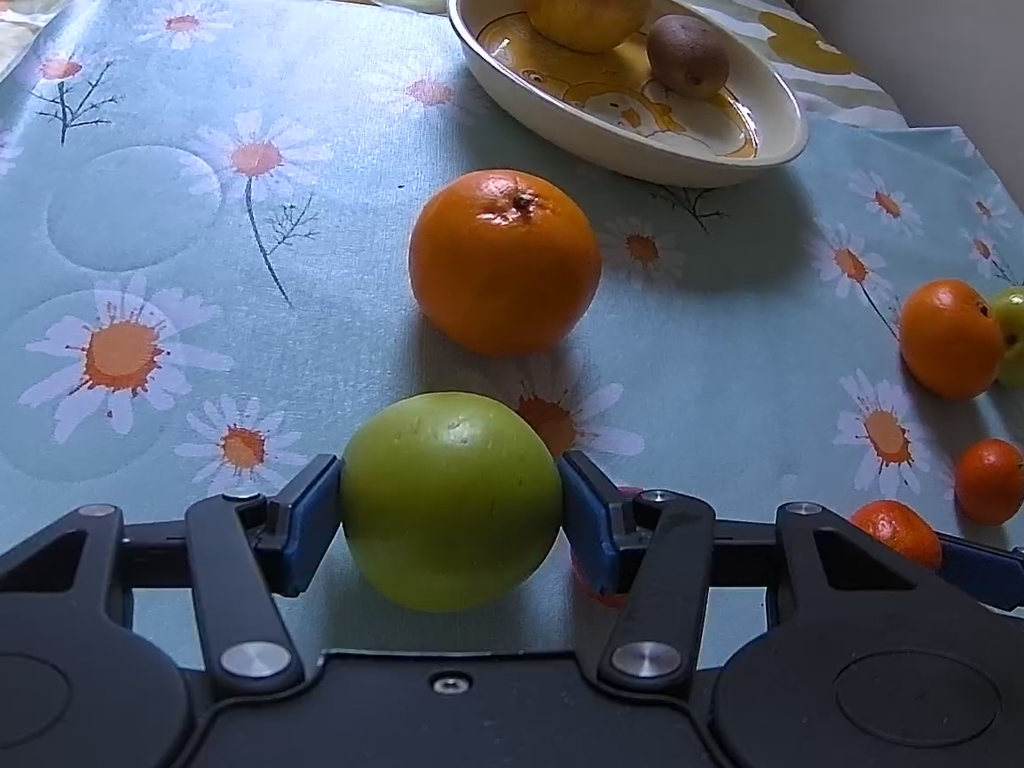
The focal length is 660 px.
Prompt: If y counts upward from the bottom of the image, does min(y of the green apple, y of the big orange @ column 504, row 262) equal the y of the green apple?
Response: yes

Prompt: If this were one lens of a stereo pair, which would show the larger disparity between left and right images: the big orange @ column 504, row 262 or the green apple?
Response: the green apple

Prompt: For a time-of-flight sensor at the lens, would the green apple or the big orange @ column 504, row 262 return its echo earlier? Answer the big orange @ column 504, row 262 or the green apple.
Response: the green apple

